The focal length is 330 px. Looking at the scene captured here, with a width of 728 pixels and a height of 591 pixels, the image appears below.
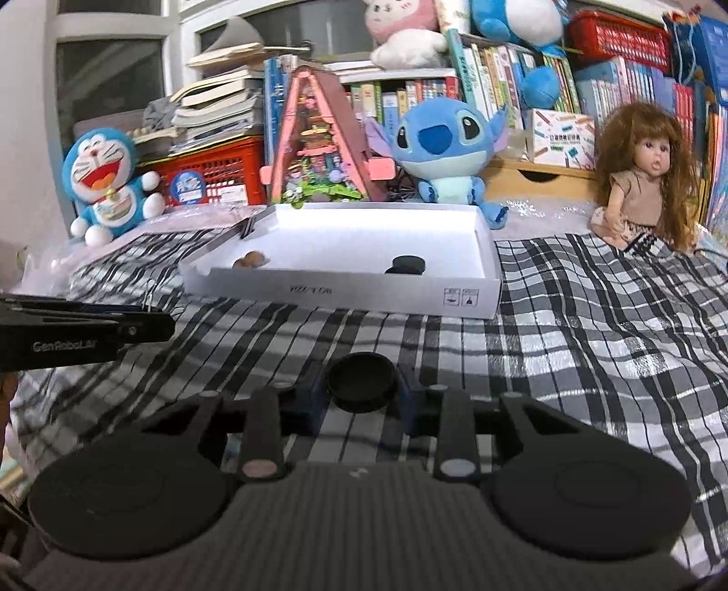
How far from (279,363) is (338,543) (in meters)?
0.194

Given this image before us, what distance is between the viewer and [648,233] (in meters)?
0.363

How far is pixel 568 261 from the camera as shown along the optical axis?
1.003 ft

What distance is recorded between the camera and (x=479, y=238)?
1.249 ft

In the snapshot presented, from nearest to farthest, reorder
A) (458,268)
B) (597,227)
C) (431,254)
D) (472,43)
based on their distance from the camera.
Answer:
(458,268) < (431,254) < (597,227) < (472,43)

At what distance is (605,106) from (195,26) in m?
1.024

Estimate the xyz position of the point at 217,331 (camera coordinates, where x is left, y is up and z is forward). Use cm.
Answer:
(11.7, -3.4, 26.3)

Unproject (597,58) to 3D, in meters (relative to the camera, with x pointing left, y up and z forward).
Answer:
(-0.442, 0.430, 0.400)

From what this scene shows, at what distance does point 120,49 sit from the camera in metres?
0.531

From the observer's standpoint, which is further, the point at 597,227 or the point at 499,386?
the point at 597,227

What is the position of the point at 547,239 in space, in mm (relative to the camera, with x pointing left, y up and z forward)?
(-226, 61, 362)

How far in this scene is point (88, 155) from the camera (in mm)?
463

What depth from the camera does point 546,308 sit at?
9.85 inches

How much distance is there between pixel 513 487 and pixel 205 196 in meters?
0.725

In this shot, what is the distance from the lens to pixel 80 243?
1.730ft

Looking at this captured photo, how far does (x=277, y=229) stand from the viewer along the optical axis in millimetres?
464

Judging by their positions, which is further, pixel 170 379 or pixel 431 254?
pixel 431 254

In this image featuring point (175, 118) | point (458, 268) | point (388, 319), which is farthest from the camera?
point (175, 118)

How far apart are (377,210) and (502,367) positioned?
1.011 feet

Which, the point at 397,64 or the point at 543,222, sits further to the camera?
the point at 397,64

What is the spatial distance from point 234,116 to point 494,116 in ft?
1.482

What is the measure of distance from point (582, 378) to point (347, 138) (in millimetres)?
417

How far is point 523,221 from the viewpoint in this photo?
45.5cm
